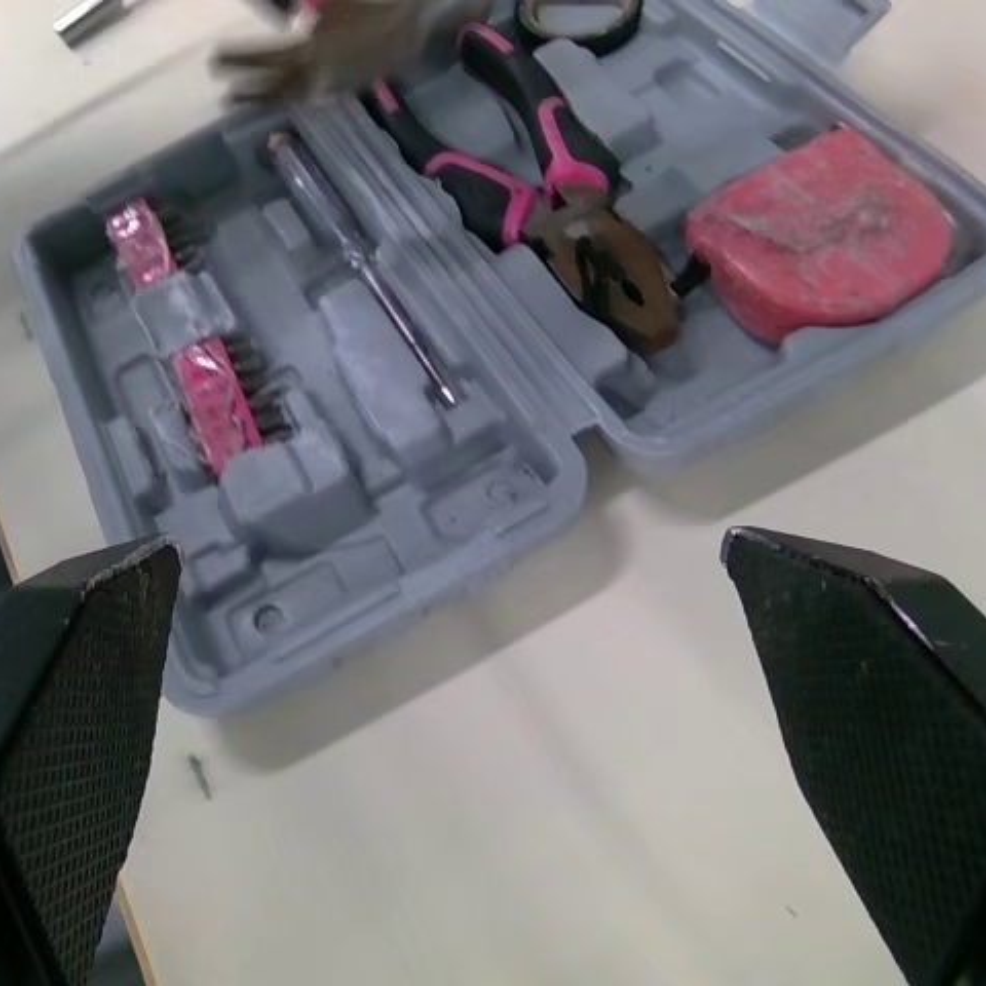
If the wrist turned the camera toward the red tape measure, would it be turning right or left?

Right.

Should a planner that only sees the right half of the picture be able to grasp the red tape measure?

Yes.

